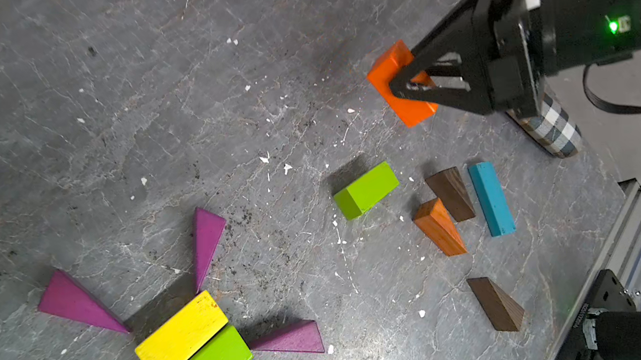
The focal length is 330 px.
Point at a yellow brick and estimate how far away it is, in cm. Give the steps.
Pixel: (170, 346)
Edges: (168, 320), (195, 352)
Size in pixels = √((195 - 168)² + (352 - 320)²) = 42 px
Physical size ≈ 2.9 cm
Depth = focal length × physical size / size in pixels = 330 × 2.9 / 42 = 22.8 cm
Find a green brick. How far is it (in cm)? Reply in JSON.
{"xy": [223, 357], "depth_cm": 24.5}
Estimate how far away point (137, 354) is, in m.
0.226
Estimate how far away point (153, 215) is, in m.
0.280
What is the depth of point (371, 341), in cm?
32.3
